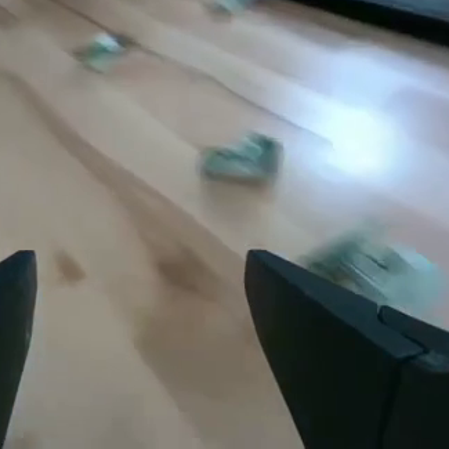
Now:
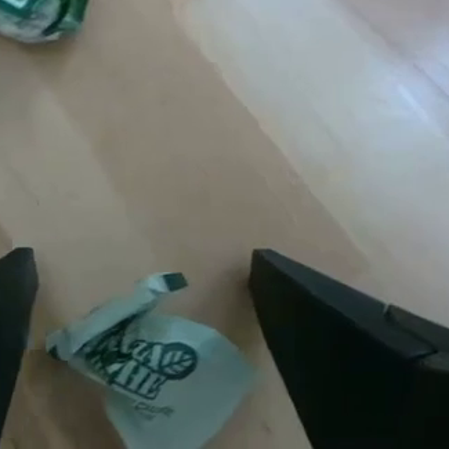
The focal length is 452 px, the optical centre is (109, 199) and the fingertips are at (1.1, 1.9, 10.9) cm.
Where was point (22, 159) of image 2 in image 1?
[259, 238]
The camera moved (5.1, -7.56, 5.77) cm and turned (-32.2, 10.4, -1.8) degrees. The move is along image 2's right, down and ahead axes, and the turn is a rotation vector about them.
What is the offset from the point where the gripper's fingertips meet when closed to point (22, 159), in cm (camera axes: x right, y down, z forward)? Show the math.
In image 1: (259, 238)
Lens distortion: small
Without the rotation = (259, 238) rotated by (32.2, -10.4, 1.8) degrees = (185, -26)
Disparity in y = -26 − 159 = -185 px
Pixels from centre = -26 − 199 = -225 px
Depth = (focal length × move down − pixels from centre × move ahead) ÷ disparity = (452 × (-7.56) − (-225) × 5.77) ÷ (-185) = (-3417.12 − (-1298.25)) ÷ (-185) = -2118.87 ÷ (-185) = 11.5 cm
Right of the camera = (x − centre x) × depth ÷ focal length = (22 − 109) × 11.5 ÷ 452 = -2.2 cm
Down from the camera = (y − centre y) × depth ÷ focal length = (159 − 199) × 11.5 ÷ 452 = -1.0 cm
Offset = (right, down, depth) − fingertips = (-2.2, -1.0, 11.5) − (1.1, 1.9, 10.9) = (-3.3, -2.9, 0.6) cm
Would closing now pinch that exact spot? no
